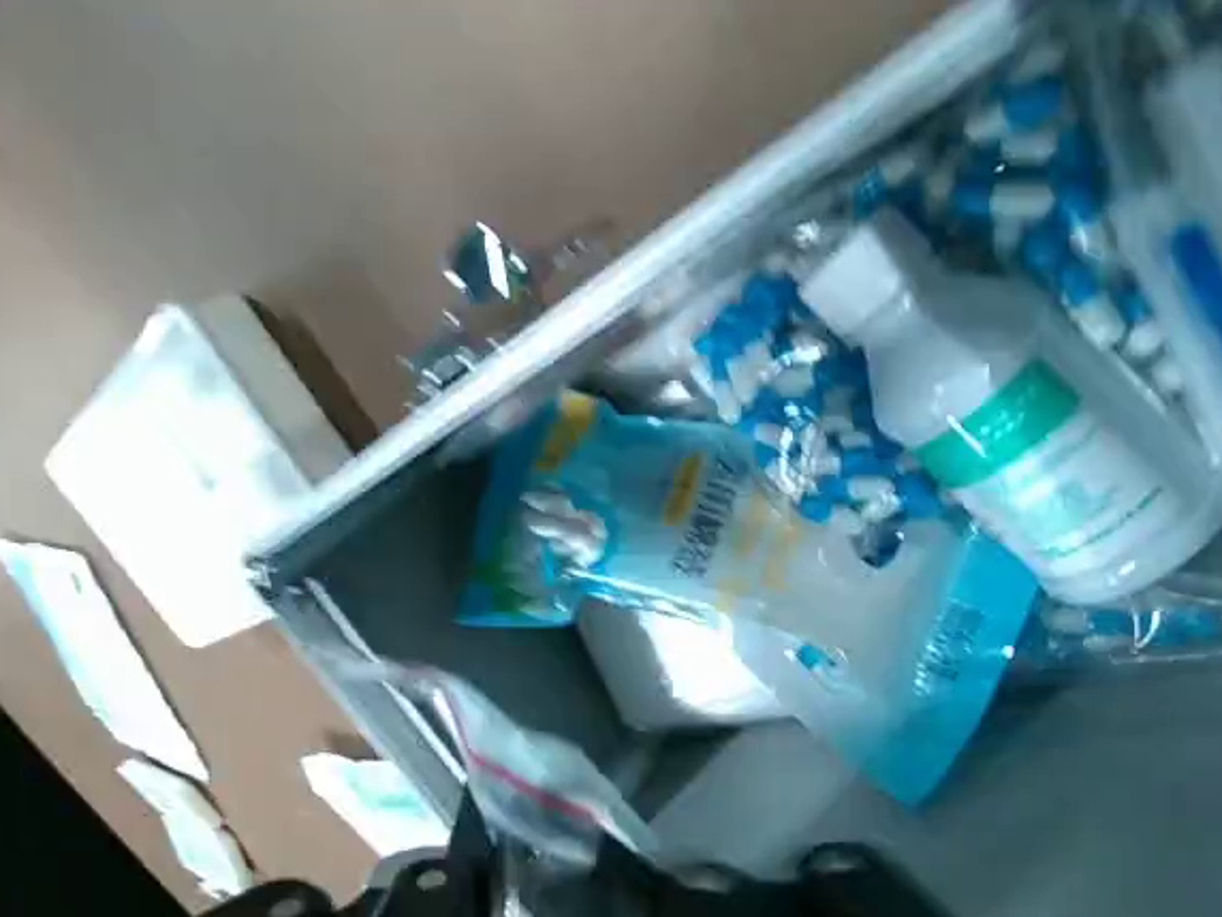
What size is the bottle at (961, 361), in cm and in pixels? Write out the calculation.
Physical size ≈ 9.9 cm
Edge pixels: (842, 246), (1176, 568)
Apparent size = sqrt((1176 - 842)^2 + (568 - 246)^2) = 464 px
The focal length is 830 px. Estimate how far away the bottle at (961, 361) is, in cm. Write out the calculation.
Depth = focal length * physical size / apparent size = 830 * 9.9 / 464 = 17.7 cm
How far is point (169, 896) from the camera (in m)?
1.16
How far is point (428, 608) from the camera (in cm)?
27.6
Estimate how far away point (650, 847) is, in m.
0.14
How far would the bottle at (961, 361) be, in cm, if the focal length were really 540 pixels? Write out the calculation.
Depth = focal length * physical size / apparent size = 540 * 9.9 / 464 = 11.5 cm
